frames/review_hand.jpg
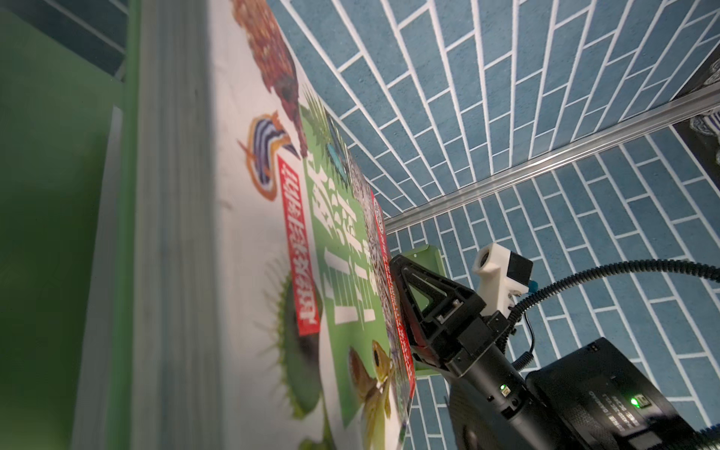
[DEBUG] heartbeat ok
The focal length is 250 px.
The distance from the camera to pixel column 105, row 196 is 12.8 cm.
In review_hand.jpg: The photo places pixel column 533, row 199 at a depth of 61.1 cm.
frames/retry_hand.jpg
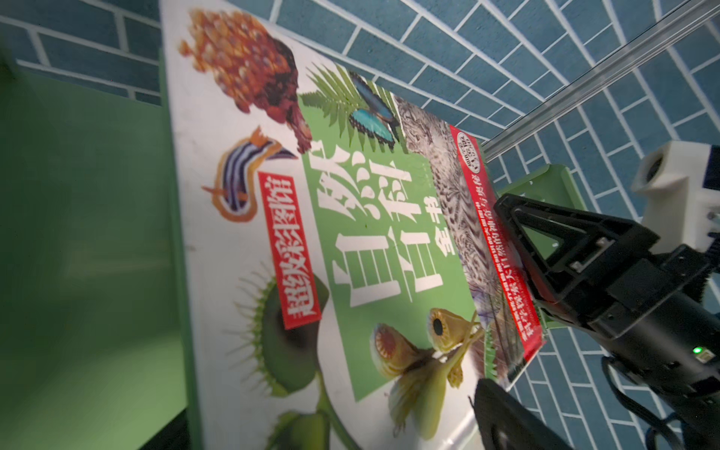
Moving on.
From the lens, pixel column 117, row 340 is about 11.4 cm away.
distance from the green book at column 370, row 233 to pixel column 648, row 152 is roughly 63.8 cm
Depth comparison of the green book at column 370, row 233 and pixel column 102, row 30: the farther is pixel column 102, row 30.
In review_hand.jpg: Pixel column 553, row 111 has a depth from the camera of 46.2 cm.
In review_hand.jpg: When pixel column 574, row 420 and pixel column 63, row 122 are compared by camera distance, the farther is pixel column 574, row 420.
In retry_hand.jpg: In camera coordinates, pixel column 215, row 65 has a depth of 8.1 cm.
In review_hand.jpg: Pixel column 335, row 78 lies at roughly 32.8 cm from the camera.
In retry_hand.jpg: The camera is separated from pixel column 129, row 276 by 12.3 cm.
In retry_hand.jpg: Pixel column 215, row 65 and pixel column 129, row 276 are 10.3 cm apart.
